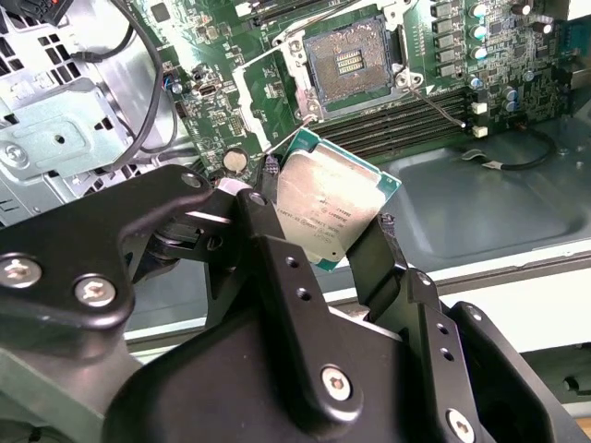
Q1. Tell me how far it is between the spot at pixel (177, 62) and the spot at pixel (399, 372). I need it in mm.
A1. Around 273 millimetres, point to point.

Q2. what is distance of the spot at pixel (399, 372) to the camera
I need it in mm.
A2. It's roughly 83 millimetres from the lens.

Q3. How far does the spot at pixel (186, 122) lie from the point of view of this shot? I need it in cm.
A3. Estimated at 30.5 centimetres.

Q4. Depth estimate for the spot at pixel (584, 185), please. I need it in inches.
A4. The camera is 9.1 inches from the spot at pixel (584, 185).

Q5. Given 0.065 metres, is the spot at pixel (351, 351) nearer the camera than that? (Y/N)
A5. N.

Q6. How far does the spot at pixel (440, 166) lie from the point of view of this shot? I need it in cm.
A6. It's 30.0 centimetres away.

